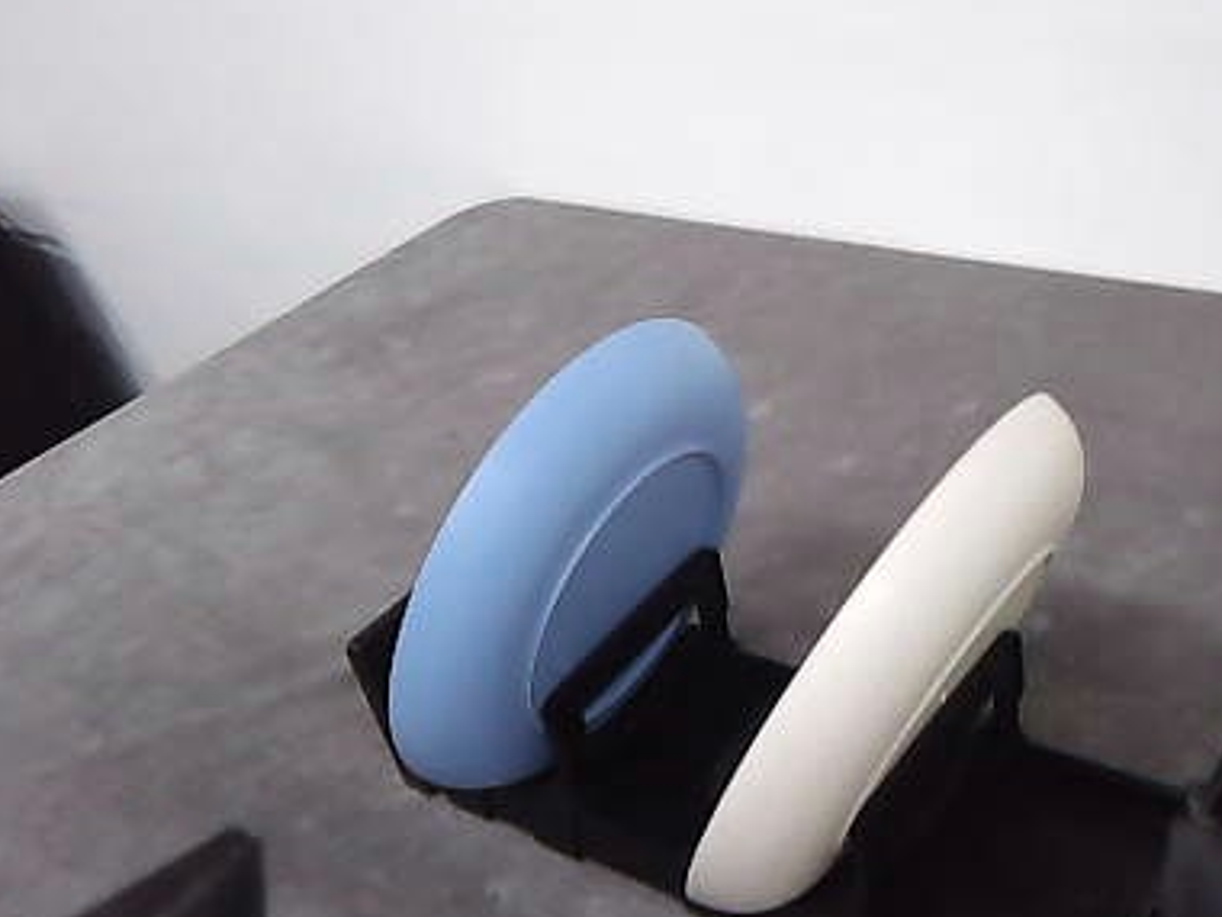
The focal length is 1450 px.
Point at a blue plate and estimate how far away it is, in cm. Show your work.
Location: (612, 477)
Edges: (399, 755), (719, 352)
Span in pixels = √((719 - 399)² + (755 - 352)²) = 515 px
Physical span ≈ 18.5 cm
Distance from the camera = focal length · physical span / span in pixels = 1450 · 18.5 / 515 = 52.1 cm
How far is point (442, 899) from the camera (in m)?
0.562
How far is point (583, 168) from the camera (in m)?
1.077
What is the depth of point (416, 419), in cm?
88.0
